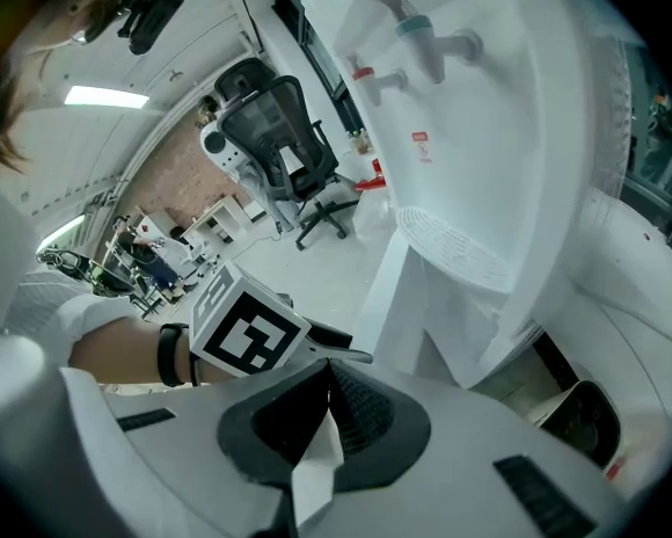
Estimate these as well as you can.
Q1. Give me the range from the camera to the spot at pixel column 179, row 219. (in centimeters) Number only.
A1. 297.3

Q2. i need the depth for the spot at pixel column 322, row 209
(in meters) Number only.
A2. 1.421

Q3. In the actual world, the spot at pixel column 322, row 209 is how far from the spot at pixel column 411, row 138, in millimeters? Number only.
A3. 1277

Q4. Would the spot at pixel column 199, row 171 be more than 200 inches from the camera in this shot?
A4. No.

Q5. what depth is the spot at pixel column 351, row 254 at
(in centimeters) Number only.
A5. 110.3

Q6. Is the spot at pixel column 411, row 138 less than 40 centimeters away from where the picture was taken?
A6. Yes.

